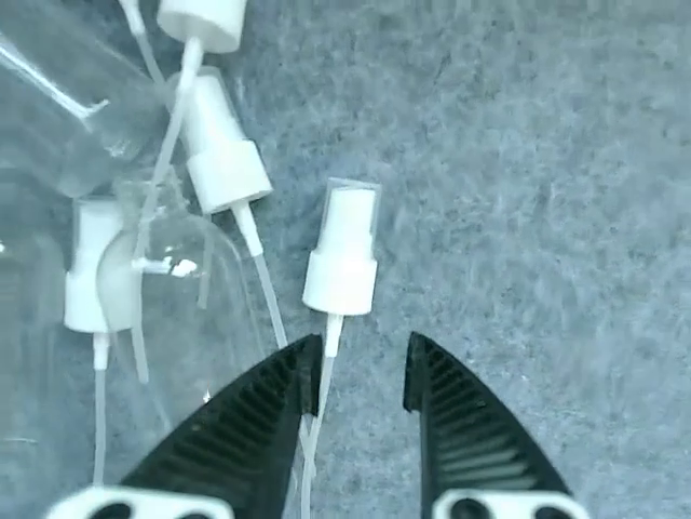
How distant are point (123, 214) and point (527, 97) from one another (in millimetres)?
134

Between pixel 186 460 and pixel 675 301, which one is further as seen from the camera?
pixel 675 301

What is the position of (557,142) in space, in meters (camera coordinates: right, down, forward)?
(0.066, -0.039, 0.160)

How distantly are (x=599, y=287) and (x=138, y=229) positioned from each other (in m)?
0.155

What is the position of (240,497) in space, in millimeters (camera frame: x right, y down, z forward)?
(-19, 38, 78)

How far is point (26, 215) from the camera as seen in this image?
0.165 meters

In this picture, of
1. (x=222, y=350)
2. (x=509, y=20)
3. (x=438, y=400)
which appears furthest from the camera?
(x=222, y=350)

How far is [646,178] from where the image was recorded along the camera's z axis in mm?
163

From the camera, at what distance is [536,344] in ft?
0.569

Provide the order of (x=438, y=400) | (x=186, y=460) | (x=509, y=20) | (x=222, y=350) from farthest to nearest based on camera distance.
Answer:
(x=222, y=350) → (x=509, y=20) → (x=438, y=400) → (x=186, y=460)

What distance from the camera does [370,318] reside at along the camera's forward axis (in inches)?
6.76

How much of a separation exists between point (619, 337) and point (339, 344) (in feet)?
0.325

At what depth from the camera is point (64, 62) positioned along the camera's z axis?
0.155m

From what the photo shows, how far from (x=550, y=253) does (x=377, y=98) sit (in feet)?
0.257

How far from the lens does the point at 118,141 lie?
0.160 m

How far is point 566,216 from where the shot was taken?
16.5 centimetres

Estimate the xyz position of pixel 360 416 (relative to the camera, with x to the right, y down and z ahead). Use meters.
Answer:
(0.001, 0.058, 0.179)

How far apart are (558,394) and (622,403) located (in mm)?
24

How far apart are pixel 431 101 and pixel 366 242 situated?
0.051 meters

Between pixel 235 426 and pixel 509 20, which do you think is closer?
pixel 235 426

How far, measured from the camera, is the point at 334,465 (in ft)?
0.601

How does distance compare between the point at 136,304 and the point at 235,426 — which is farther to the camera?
the point at 136,304

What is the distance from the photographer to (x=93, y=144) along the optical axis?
0.525 ft
